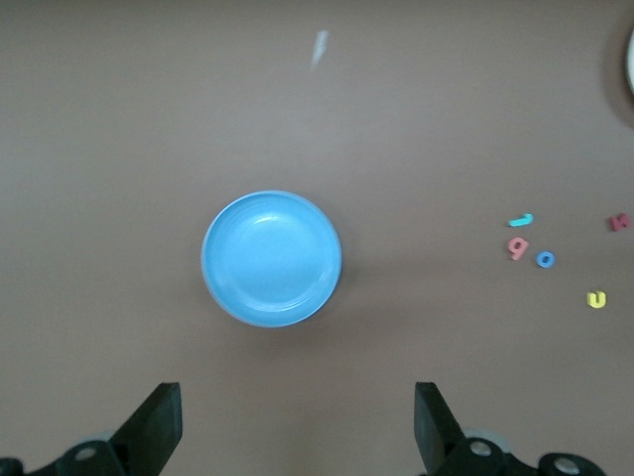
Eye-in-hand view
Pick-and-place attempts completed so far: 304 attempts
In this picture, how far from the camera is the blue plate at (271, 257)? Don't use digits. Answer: Fifty-eight centimetres.
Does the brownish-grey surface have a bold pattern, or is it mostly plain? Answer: It is mostly plain, with some soft shadows across it.
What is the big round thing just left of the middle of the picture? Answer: A blue plate
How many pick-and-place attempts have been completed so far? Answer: So far, 304 attempts have been completed.
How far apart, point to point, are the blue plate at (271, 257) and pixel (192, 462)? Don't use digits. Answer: Thirty-six centimetres.
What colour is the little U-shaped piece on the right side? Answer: Yellow
